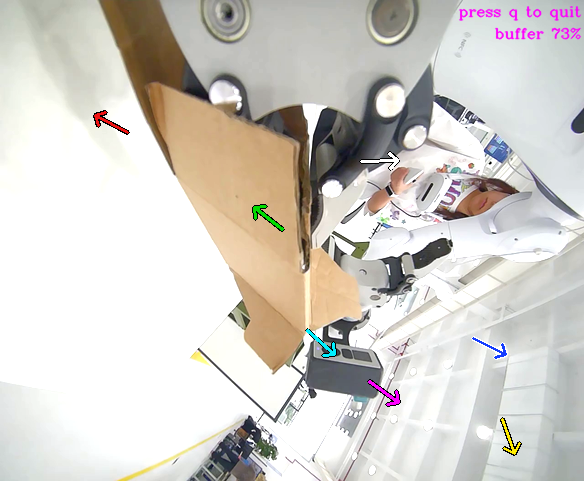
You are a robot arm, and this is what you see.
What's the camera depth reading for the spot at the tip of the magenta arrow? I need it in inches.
about 214.0 in

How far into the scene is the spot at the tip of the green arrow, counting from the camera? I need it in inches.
about 3.1 in

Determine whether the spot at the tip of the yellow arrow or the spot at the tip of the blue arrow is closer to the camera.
the spot at the tip of the yellow arrow

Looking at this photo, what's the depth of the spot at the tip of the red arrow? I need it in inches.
about 6.4 in

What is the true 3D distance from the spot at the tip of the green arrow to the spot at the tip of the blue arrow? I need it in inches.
about 245.1 in

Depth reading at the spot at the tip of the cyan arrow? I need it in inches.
about 7.7 in

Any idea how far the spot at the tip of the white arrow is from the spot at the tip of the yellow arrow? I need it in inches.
about 199.3 in

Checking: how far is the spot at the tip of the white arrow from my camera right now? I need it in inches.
about 32.9 in

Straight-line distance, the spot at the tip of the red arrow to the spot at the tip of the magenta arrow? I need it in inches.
about 283.9 in

